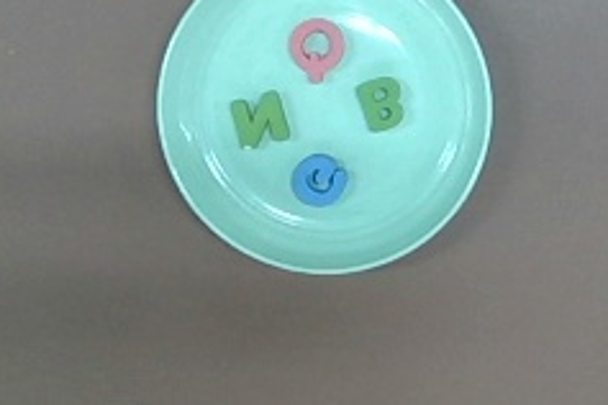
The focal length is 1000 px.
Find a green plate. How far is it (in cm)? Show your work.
Pixel: (321, 78)
Edge pixels: (157, 107), (491, 107)
Apparent size = 491 - 157 = 334 px
True size: about 19.8 cm
Depth = focal length * true size / apparent size = 1000 * 19.8 / 334 = 59.3 cm
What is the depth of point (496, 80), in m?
0.610
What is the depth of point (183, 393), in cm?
63.6
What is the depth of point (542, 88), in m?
0.611
